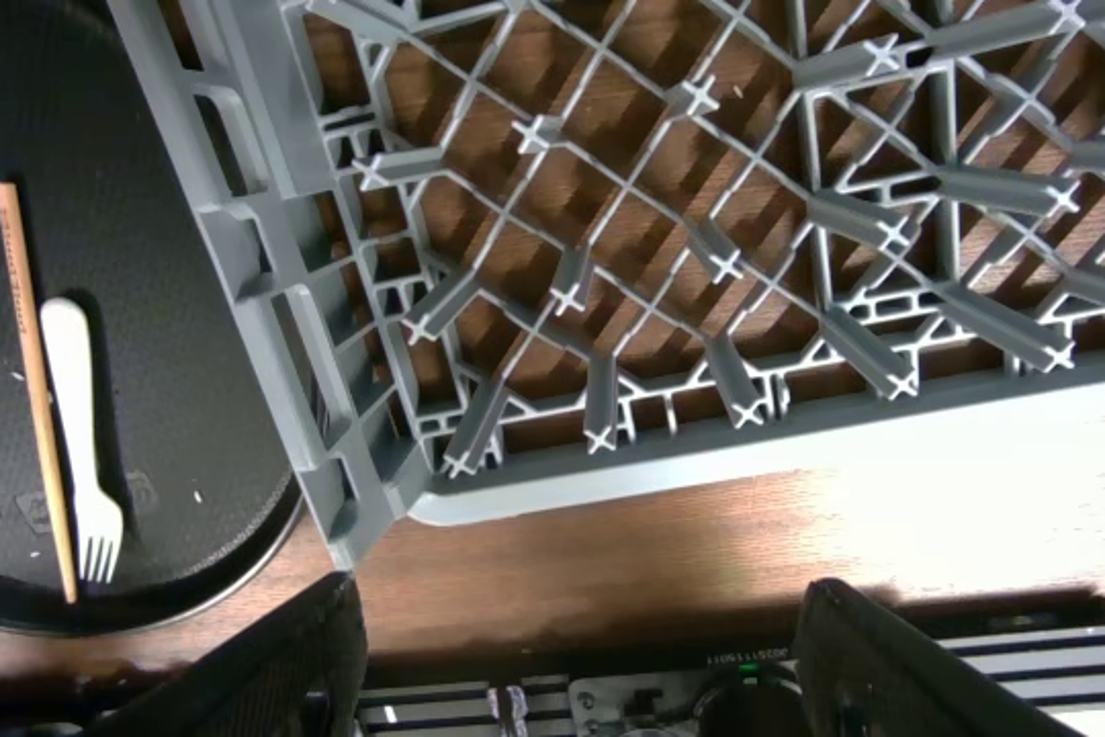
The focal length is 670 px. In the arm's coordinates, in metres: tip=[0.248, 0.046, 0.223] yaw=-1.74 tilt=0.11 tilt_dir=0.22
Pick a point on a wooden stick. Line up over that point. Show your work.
Wooden stick: at (7, 195)
Spot straight below the gripper: (605, 284)
Gap right in the image ≈ -0.285 m
Gap up in the image ≈ 0.039 m
Image right, in the arm's axes = (cos(yaw), sin(yaw)) = (cos(-1.74), sin(-1.74)) = (-0.168, -0.986)
Image up, in the arm's axes = (-sin(yaw), cos(yaw)) = (0.986, -0.168)
Move = gap right · image right + gap up · image up = -0.285 · (-0.168, -0.986) + 0.039 · (0.986, -0.168) = (0.086, 0.274) m
Target = tip + move = (0.248, 0.046) + (0.086, 0.274) = (0.334, 0.320) m
Distance to move = √(0.086² + 0.274²) = 0.287 m
Lined up already (within 0.02 m)? 0.287 ≥ 0.02, so no
